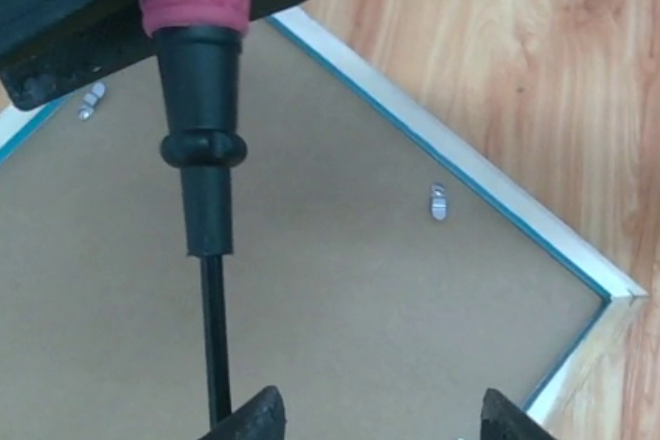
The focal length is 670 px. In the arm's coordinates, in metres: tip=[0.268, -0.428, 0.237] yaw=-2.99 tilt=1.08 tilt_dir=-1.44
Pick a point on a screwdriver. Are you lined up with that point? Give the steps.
Screwdriver: at (199, 8)
Going straight down, the gripper lands at: (365, 430)
Error right in the picture ≈ -0.034 m
Error up in the picture ≈ 0.063 m
Picture right, in the arm's axes = (cos(yaw), sin(yaw)) = (cos(-2.99), sin(-2.99)) = (-0.989, -0.151)
Picture up, in the arm's axes = (-sin(yaw), cos(yaw)) = (0.151, -0.989)
Move = error right × picture right + error up × picture up = -0.034 × (-0.989, -0.151) + 0.063 × (0.151, -0.989) = (0.043, -0.057) m
Target = tip + move = (0.268, -0.428) + (0.043, -0.057) = (0.311, -0.485) m
Length of the move = √(0.043² + (-0.057)²) = 0.071 m
Lined up (within 0.02 m)? 0.071 ≥ 0.02, so no
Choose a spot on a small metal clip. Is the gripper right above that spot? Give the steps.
Small metal clip: at (84, 111)
Going straight down, the gripper lands at: (365, 430)
Error right in the picture ≈ -0.161 m
Error up in the picture ≈ 0.172 m
Picture right, in the arm's axes = (cos(yaw), sin(yaw)) = (cos(-2.99), sin(-2.99)) = (-0.989, -0.151)
Picture up, in the arm's axes = (-sin(yaw), cos(yaw)) = (0.151, -0.989)
Move = error right × picture right + error up × picture up = -0.161 × (-0.989, -0.151) + 0.172 × (0.151, -0.989) = (0.185, -0.146) m
Target = tip + move = (0.268, -0.428) + (0.185, -0.146) = (0.453, -0.574) m
Length of the move = √(0.185² + (-0.146)²) = 0.236 m
Lined up (within 0.02 m)? 0.236 ≥ 0.02, so no
